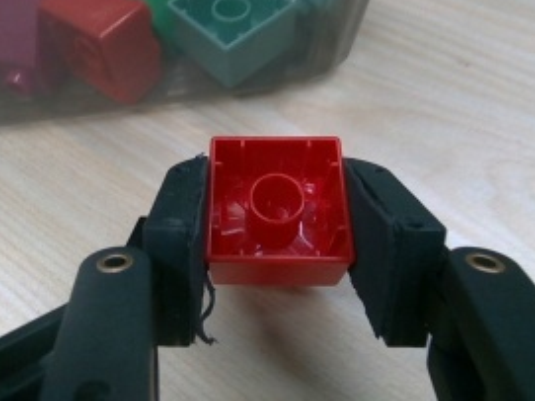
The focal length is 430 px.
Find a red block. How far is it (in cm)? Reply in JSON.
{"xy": [277, 204], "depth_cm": 8.9}
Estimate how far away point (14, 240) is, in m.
0.134
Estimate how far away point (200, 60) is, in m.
0.142
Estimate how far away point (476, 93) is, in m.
0.159
